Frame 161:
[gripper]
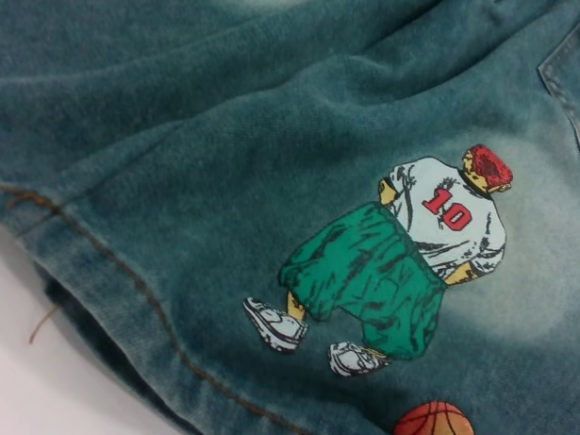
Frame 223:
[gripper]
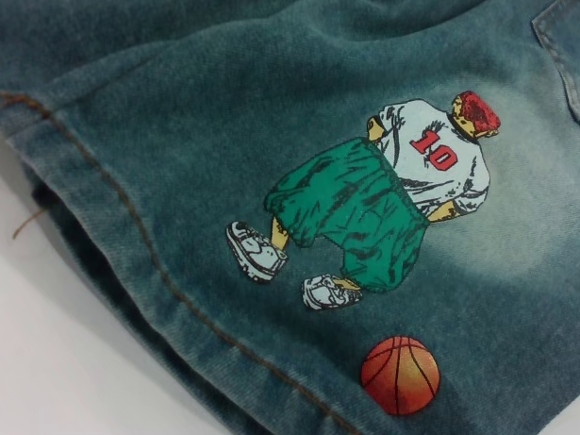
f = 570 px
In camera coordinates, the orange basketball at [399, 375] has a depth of 201 mm.
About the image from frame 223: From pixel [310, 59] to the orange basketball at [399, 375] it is 121 mm.
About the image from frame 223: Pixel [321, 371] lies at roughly 189 mm from the camera.
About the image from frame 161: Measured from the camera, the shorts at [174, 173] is 188 mm away.
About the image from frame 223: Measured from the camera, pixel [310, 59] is 222 mm away.
